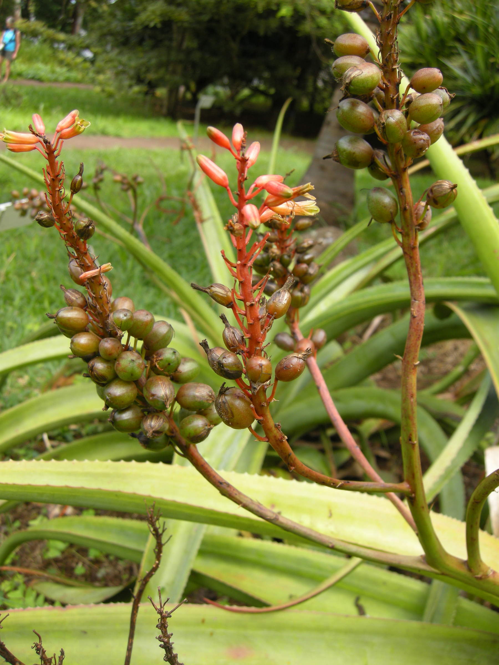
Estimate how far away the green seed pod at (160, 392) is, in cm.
44.5
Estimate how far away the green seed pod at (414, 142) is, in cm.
43.0
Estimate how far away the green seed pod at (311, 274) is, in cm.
58.0
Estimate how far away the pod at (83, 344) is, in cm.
45.5
